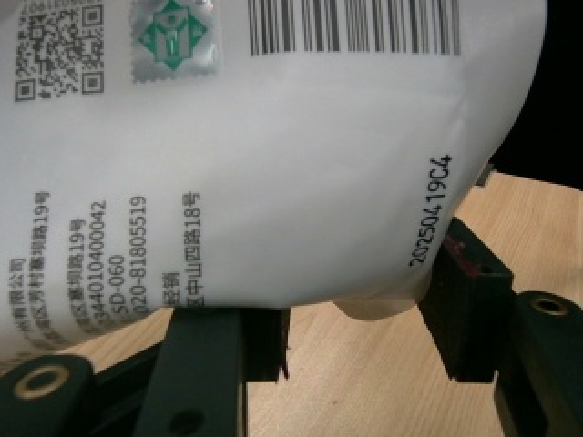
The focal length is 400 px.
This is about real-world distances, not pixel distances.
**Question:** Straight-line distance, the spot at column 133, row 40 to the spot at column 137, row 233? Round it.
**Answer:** 3 centimetres

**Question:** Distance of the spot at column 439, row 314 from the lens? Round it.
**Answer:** 8 centimetres

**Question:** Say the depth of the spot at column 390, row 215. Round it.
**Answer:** 6 centimetres

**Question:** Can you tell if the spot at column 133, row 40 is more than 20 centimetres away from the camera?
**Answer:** no

